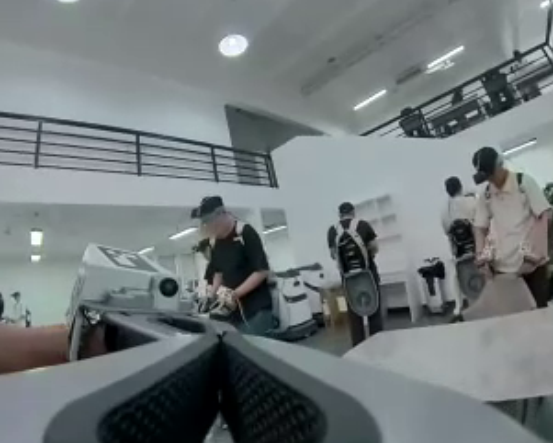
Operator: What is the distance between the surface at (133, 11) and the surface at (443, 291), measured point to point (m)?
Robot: 6.799m
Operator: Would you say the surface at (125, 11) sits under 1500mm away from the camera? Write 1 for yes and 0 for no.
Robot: 0
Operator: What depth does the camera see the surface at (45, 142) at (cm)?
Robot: 291.0cm
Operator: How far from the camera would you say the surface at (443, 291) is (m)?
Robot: 3.770m
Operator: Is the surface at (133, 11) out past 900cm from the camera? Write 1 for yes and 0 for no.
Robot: 0
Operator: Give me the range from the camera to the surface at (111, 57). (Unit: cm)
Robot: 387.1cm
